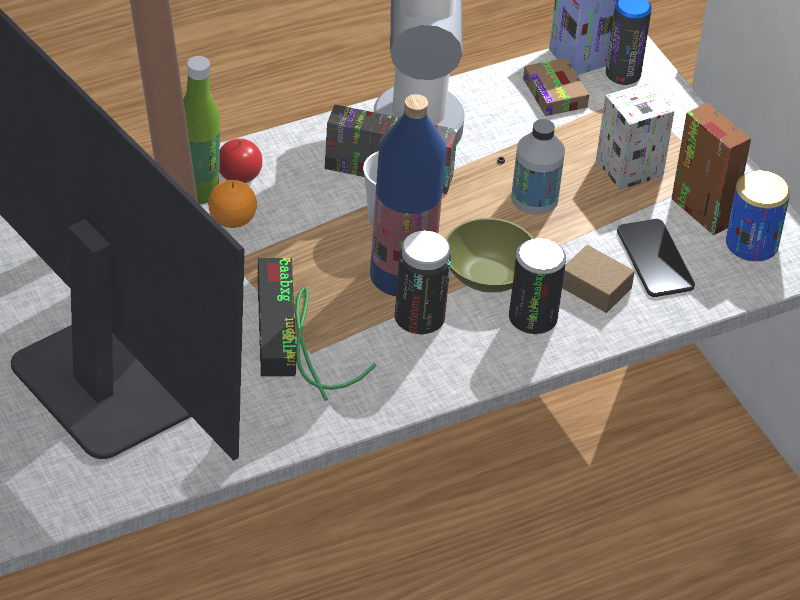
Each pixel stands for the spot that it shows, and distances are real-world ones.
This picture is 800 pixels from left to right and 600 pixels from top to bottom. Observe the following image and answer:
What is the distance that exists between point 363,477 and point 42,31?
3.949ft

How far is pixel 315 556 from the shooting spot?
4.293m

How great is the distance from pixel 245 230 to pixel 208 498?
47.7 centimetres

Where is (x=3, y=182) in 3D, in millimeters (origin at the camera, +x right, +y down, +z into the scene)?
(-512, -152, 3629)

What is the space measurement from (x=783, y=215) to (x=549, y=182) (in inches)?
12.74

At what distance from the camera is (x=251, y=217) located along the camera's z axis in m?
3.849

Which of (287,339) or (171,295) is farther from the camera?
(287,339)

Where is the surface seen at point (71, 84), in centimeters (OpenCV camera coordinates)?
(-39.0, -25.6, 333.6)

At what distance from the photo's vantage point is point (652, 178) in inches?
156.89

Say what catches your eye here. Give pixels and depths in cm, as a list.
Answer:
- bowl (486, 253): 385.4 cm
- bottle (538, 170): 386.3 cm

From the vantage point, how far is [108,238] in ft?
11.261

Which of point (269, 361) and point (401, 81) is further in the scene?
point (401, 81)

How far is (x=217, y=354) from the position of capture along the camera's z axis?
3316mm

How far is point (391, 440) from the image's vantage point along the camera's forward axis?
3634 millimetres

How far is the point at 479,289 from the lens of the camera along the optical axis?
377.4cm

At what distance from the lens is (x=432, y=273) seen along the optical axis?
366.0cm

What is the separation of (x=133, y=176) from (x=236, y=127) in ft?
5.509

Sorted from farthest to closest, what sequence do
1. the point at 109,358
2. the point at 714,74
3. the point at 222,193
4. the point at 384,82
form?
the point at 384,82
the point at 714,74
the point at 222,193
the point at 109,358
